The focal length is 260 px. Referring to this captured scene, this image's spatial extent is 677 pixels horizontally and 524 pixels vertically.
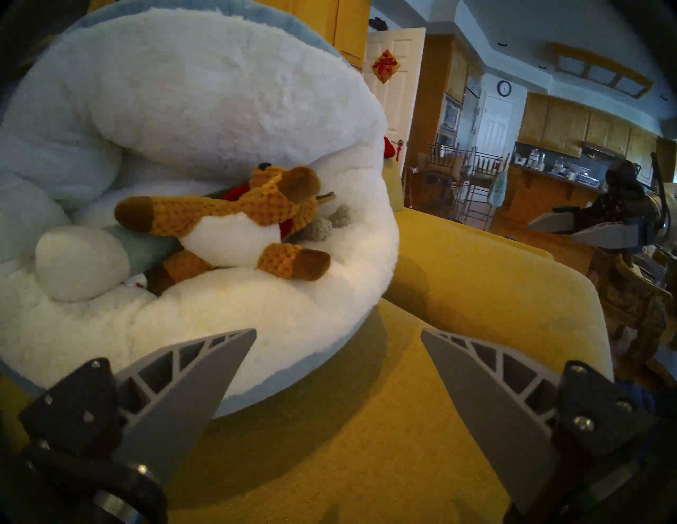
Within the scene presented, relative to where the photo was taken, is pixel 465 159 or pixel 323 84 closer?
pixel 323 84

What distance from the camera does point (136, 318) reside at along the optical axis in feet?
0.448

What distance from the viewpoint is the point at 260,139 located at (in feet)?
0.849

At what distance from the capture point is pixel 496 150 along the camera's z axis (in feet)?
14.179

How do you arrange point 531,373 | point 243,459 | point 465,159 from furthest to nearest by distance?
1. point 465,159
2. point 243,459
3. point 531,373

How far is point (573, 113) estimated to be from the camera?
3448mm

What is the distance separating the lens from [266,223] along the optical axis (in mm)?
201

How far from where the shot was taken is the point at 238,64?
0.623ft

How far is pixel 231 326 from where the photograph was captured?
0.515 ft

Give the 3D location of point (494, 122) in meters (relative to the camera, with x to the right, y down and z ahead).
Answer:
(2.817, -2.536, 4.172)

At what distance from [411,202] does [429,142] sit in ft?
2.714

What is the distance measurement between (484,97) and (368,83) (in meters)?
2.979

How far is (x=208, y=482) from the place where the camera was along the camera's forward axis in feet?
0.512

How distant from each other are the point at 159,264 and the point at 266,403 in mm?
152

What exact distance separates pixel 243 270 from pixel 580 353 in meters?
0.497

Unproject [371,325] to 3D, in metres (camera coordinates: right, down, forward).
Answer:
(0.045, 0.082, 0.335)

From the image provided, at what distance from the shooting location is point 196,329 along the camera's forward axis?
147mm

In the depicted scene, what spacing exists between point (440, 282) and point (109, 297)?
1.532 feet

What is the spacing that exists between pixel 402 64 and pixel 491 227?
2511 mm

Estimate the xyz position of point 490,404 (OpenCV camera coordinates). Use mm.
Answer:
(43, 40, 66)

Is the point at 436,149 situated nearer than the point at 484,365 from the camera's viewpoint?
No

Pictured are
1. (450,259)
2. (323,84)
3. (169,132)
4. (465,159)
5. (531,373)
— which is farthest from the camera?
(465,159)

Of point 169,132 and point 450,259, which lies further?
point 450,259
